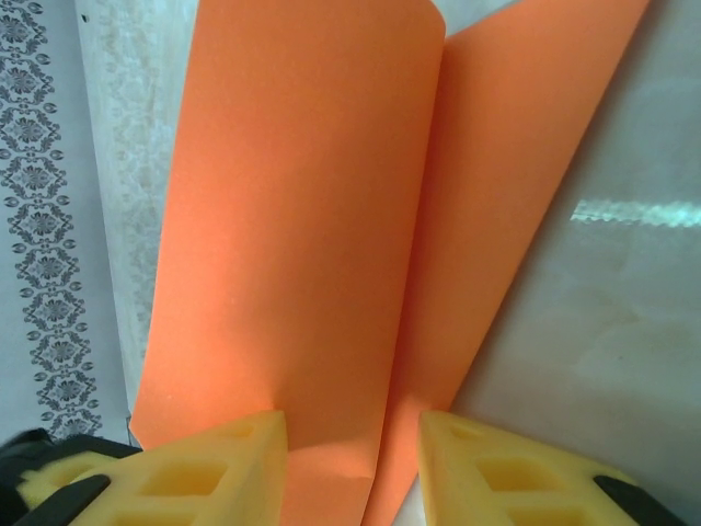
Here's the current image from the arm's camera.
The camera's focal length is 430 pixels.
From the jaws, how far left or right is the sheet @ 318,219? -> left by 0.7 cm
How far is the sheet @ 318,219 from me, looking through this camera? -> 8.3 cm
vertical offset, wrist-cam image, gripper line to the sheet @ 318,219 -> up by 4.5 cm
